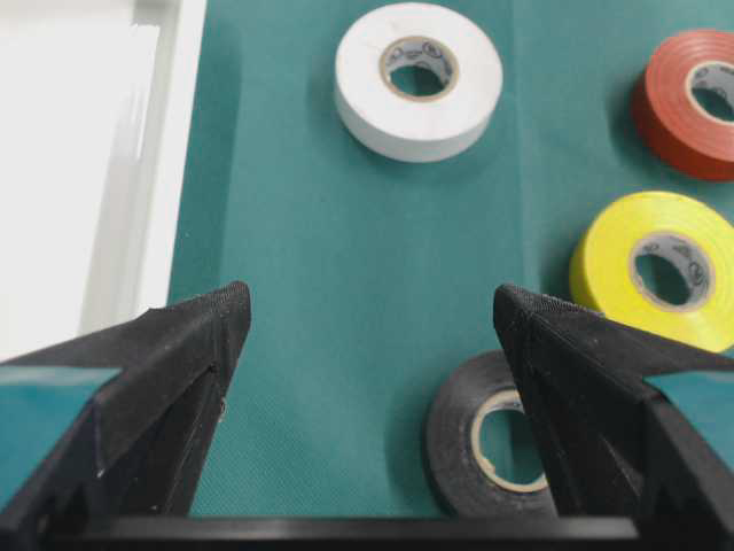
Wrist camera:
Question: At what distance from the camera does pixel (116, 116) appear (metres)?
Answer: roughly 0.326 metres

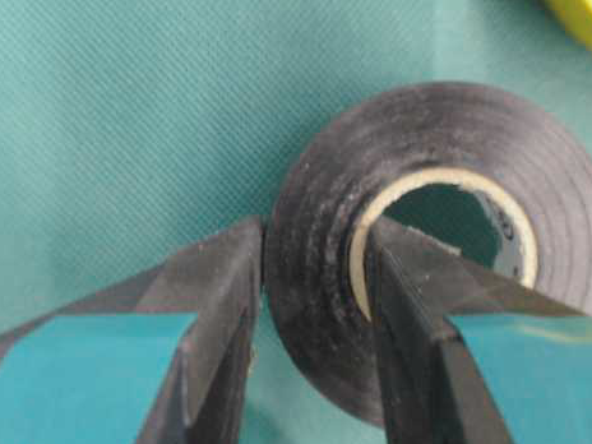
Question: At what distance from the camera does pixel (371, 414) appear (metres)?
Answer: roughly 0.155 metres

